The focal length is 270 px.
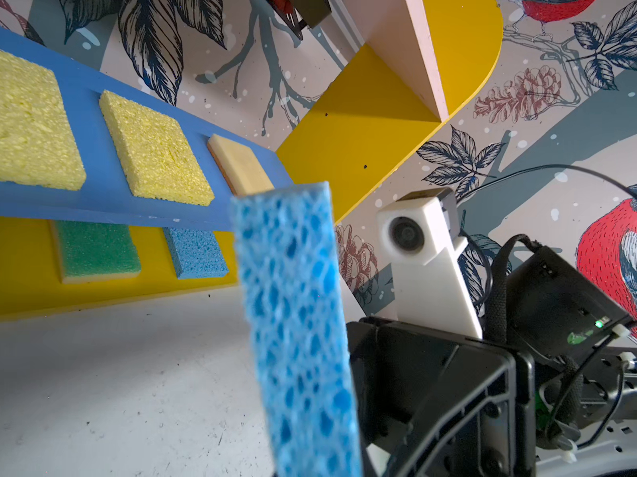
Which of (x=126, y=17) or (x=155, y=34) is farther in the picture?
(x=155, y=34)

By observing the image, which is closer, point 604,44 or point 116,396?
point 116,396

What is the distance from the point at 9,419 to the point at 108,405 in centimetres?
6.3

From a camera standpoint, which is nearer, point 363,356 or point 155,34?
point 363,356

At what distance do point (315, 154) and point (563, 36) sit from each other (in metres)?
0.608

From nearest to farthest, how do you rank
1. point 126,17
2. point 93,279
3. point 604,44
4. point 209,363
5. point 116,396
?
point 116,396 → point 93,279 → point 209,363 → point 126,17 → point 604,44

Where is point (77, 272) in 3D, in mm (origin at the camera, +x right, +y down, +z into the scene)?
(-245, 32, 275)

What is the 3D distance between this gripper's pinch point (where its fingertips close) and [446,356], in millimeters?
80

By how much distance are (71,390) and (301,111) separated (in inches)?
28.35

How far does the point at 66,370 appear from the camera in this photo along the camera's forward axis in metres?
0.249

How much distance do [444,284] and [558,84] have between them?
714 millimetres

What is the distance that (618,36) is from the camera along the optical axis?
529 mm

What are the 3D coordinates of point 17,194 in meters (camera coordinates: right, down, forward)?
(-0.190, -0.026, 0.170)

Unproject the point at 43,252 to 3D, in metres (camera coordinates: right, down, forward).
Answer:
(-0.283, 0.013, 0.279)

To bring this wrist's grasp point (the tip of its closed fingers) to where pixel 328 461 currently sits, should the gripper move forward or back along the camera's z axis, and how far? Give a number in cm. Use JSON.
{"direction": "back", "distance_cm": 4.0}

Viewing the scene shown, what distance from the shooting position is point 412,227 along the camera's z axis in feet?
0.473

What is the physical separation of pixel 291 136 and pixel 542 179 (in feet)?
1.852

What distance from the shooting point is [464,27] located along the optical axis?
37.5 centimetres

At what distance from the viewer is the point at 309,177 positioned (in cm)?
51.3

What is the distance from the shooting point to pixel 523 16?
0.611m

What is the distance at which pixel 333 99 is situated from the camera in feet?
1.605

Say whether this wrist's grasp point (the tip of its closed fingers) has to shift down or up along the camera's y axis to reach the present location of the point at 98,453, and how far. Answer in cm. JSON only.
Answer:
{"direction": "down", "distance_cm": 12.3}

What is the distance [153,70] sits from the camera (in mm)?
489

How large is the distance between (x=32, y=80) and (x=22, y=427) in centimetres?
25.4

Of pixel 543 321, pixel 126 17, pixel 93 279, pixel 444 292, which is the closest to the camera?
pixel 444 292

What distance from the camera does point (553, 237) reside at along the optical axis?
1.927 feet

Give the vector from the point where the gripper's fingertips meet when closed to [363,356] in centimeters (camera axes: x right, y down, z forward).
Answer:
(2.5, 1.6, 6.2)
